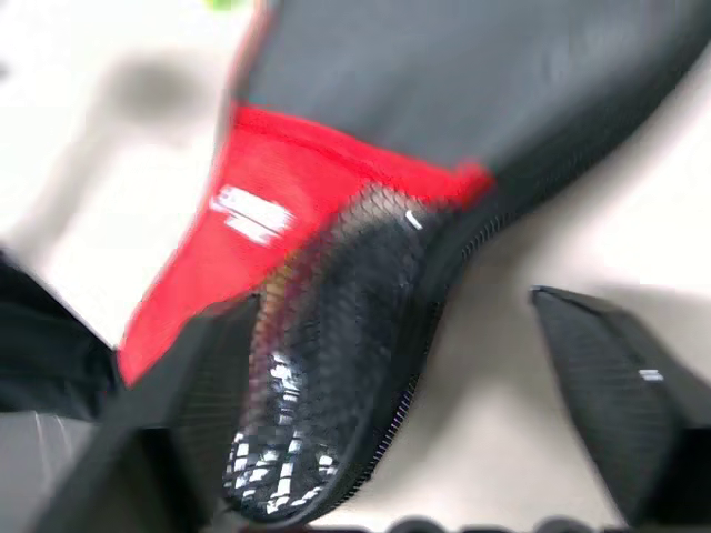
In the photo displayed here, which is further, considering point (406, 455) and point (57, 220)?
point (57, 220)

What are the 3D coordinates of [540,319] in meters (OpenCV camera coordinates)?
(0.044, 0.012, 0.101)

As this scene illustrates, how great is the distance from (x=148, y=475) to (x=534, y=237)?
11.2cm

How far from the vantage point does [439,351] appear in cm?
13.5

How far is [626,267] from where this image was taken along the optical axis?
4.48 inches

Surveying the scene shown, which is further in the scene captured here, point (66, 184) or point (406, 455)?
point (66, 184)

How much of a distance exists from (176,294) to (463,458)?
0.403ft

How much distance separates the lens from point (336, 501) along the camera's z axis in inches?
4.75

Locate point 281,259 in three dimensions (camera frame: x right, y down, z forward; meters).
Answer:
(-0.023, -0.002, 0.146)

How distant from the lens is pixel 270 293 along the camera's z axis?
0.141m

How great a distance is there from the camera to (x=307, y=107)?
0.561ft

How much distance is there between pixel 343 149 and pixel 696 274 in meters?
0.107

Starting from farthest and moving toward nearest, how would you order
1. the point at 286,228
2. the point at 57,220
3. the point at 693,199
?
the point at 57,220 > the point at 286,228 > the point at 693,199

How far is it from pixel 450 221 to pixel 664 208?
5.5 centimetres

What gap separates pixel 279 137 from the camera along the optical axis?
16.7cm

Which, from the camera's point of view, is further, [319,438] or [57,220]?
[57,220]

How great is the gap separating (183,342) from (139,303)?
0.462 feet

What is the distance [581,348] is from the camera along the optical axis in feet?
0.278

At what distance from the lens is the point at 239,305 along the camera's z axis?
3.69 inches

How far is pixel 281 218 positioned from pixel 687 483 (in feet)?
0.422

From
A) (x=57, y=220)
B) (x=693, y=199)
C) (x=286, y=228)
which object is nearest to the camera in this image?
(x=693, y=199)

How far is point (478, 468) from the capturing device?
0.121 meters

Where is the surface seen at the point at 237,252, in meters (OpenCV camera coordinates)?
(-0.042, -0.005, 0.163)
